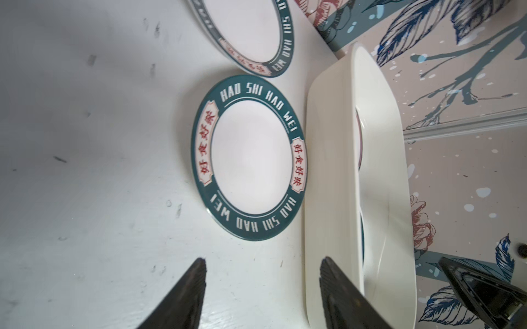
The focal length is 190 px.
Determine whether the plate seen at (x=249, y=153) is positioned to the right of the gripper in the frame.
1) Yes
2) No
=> 2
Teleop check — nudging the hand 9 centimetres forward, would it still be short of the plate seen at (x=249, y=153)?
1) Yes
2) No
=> 1
